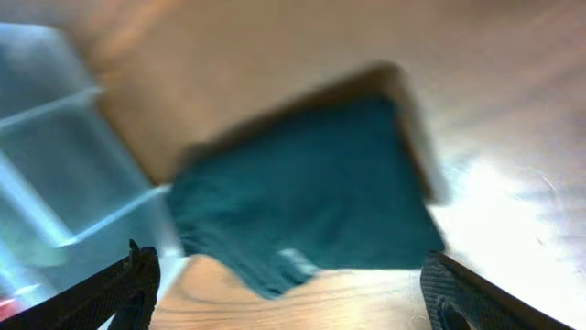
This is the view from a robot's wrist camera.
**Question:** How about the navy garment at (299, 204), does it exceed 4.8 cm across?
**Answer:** Yes.

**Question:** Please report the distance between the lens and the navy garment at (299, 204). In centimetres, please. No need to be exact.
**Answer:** 20

